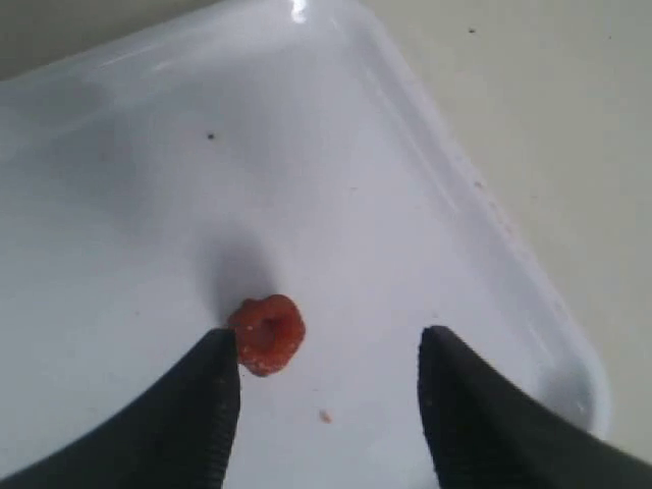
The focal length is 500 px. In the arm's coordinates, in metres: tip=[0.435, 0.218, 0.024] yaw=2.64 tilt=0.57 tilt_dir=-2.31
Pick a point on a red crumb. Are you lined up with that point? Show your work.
Red crumb: at (268, 325)
Going straight down, the gripper lands at: (305, 353)
Gap right in the image ≈ -0.013 m
Gap up in the image ≈ 0.009 m
Image right, in the arm's axes = (cos(yaw), sin(yaw)) = (cos(2.64), sin(2.64)) = (-0.877, 0.481)
Image up, in the arm's axes = (-sin(yaw), cos(yaw)) = (-0.481, -0.877)
Move = gap right × image right + gap up × image up = -0.013 × (-0.877, 0.481) + 0.009 × (-0.481, -0.877) = (0.007, -0.014) m
Target = tip + move = (0.435, 0.218) + (0.007, -0.014) = (0.442, 0.204) m
Distance to move = √(0.007² + (-0.014)²) = 0.016 m
Lined up (within 0.02 m)? 0.016 < 0.02, so yes
